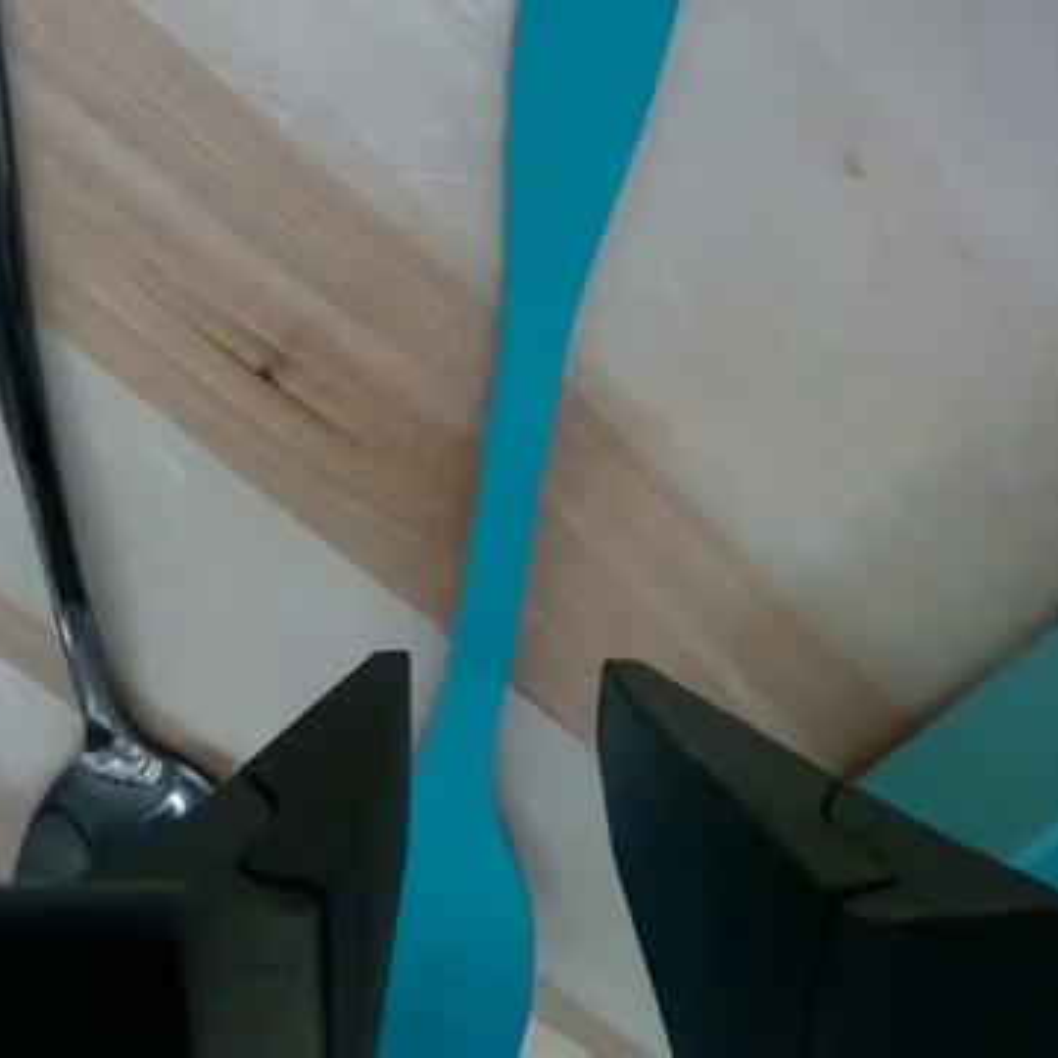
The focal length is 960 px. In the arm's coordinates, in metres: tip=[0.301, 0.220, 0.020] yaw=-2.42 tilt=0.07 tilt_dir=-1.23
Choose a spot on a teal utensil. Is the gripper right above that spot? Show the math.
Teal utensil: at (509, 501)
Going straight down, the gripper lands at: (489, 600)
Gap right in the image ≈ 0.002 m
Gap up in the image ≈ 0.014 m
Image right, in the arm's axes = (cos(yaw), sin(yaw)) = (cos(-2.42), sin(-2.42)) = (-0.751, -0.661)
Image up, in the arm's axes = (-sin(yaw), cos(yaw)) = (0.661, -0.751)
Move = gap right × image right + gap up × image up = 0.002 × (-0.751, -0.661) + 0.014 × (0.661, -0.751) = (0.008, -0.012) m
New position = tip + move = (0.301, 0.220) + (0.008, -0.012) = (0.309, 0.208) m
Length of the move = √(0.008² + (-0.012)²) = 0.014 m
Lined up (within 0.02 m)? 0.014 < 0.02, so yes
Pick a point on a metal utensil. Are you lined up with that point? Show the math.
Metal utensil: at (10, 383)
Going straight down, the gripper lands at: (489, 600)
Gap right in the image ≈ -0.064 m
Gap up in the image ≈ 0.031 m
Image right, in the arm's axes = (cos(yaw), sin(yaw)) = (cos(-2.42), sin(-2.42)) = (-0.751, -0.661)
Image up, in the arm's axes = (-sin(yaw), cos(yaw)) = (0.661, -0.751)
Move = gap right × image right + gap up × image up = -0.064 × (-0.751, -0.661) + 0.031 × (0.661, -0.751) = (0.069, 0.019) m
New position = tip + move = (0.301, 0.220) + (0.069, 0.019) = (0.370, 0.239) m
Length of the move = √(0.069² + 0.019²) = 0.072 m
Lined up (within 0.02 m)? 0.072 ≥ 0.02, so no
